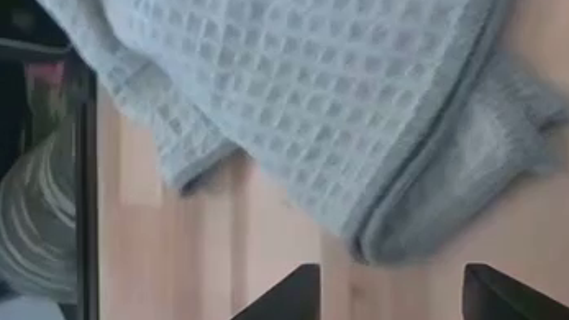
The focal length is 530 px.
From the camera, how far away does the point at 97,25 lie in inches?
8.30

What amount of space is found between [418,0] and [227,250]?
0.381ft

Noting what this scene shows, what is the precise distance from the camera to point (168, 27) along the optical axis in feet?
0.575

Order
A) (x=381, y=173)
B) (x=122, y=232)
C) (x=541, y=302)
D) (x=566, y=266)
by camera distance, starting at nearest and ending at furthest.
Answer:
(x=541, y=302), (x=566, y=266), (x=381, y=173), (x=122, y=232)

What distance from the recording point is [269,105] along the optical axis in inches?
6.33

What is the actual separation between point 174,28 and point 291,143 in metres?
0.054

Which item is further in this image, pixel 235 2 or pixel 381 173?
pixel 235 2

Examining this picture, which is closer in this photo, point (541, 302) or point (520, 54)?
point (541, 302)

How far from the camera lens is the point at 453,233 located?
136 millimetres

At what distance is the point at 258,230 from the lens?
189 millimetres

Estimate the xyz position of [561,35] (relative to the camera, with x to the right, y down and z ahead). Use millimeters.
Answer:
(65, -29, 119)

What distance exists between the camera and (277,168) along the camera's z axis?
0.532 ft

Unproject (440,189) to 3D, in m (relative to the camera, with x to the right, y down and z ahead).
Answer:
(0.041, 0.008, 0.134)

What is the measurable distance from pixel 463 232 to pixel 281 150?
58 millimetres

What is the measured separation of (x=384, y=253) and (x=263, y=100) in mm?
58

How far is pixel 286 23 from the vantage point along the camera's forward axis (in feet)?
0.497

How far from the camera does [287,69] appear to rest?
155mm

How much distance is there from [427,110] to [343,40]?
30 millimetres

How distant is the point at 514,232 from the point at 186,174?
0.397 ft

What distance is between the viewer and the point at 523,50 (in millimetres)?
125

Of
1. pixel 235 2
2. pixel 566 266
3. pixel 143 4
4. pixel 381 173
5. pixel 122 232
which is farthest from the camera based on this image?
pixel 122 232

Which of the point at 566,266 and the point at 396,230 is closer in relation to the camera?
the point at 566,266

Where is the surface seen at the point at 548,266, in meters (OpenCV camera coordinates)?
(0.063, 0.025, 0.119)
